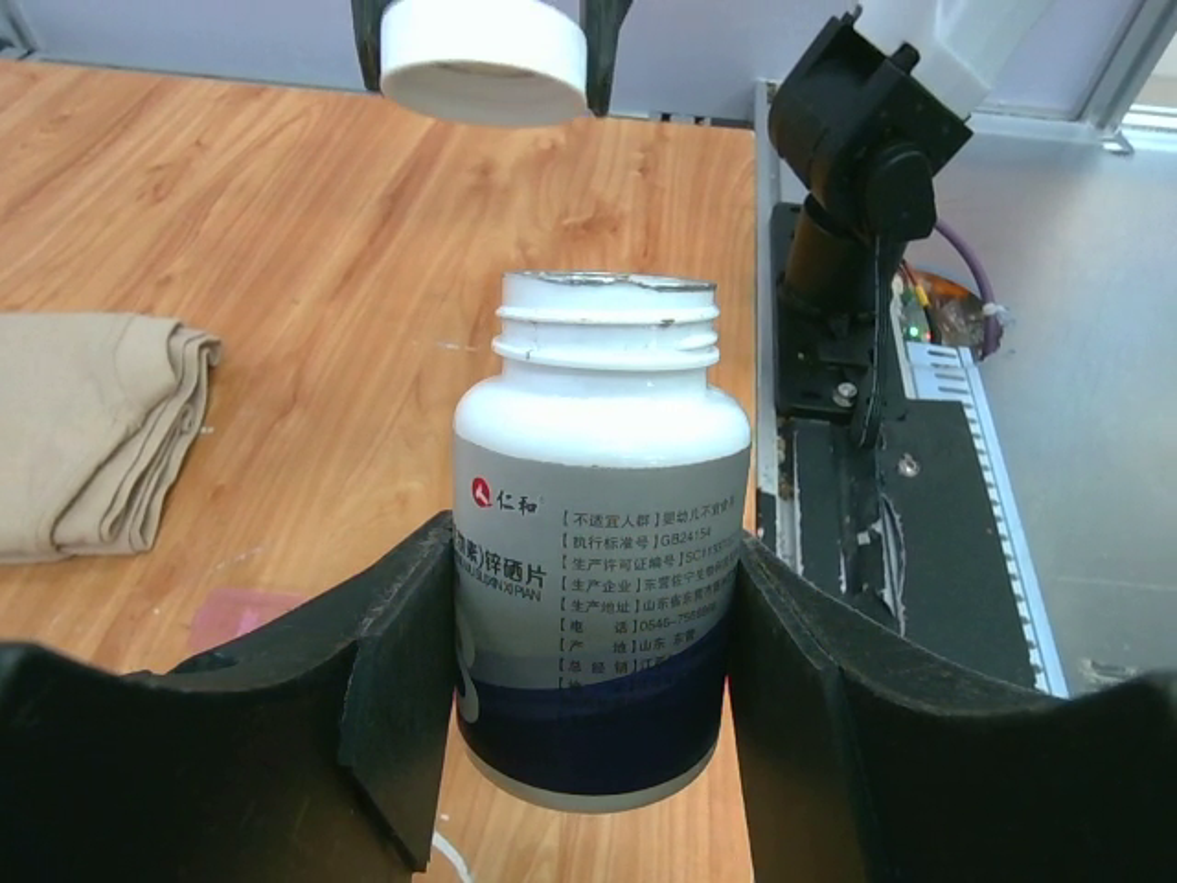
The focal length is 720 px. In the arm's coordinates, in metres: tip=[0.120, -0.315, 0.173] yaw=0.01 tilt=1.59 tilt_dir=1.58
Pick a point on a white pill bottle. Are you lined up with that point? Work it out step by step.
White pill bottle: at (602, 458)
Going straight down, the gripper lands at: (596, 537)
Gap right in the image ≈ 0.002 m
Gap up in the image ≈ -0.020 m (measured in the arm's xy plane; from this camera angle, the point appears above the landing spot)
Image right, in the arm's axes = (cos(yaw), sin(yaw)) = (cos(0.01), sin(0.01)) = (1.000, 0.010)
Image up, in the arm's axes = (-sin(yaw), cos(yaw)) = (-0.010, 1.000)
Move = gap right * image right + gap up * image up = 0.002 * (1.000, 0.010) + (-0.020) * (-0.010, 1.000) = (0.002, -0.020) m
New position = tip + move = (0.120, -0.315) + (0.002, -0.020) = (0.122, -0.335) m
Distance to move = sqrt(0.002^2 + (-0.020)^2) = 0.02010 m
Lined up (within 0.02 m)? 0.02010 >= 0.02, so no
